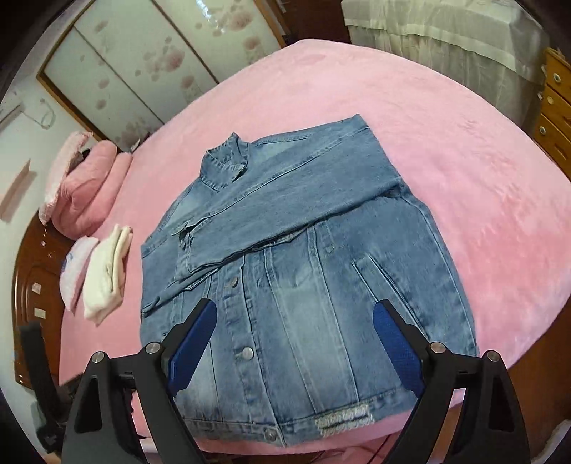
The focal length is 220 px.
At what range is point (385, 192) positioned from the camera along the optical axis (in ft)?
1.058

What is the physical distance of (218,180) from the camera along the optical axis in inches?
20.88

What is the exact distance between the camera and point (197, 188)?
0.549m

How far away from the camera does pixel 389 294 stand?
25.4cm

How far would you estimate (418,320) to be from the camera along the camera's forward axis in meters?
0.222

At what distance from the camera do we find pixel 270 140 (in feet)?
1.677
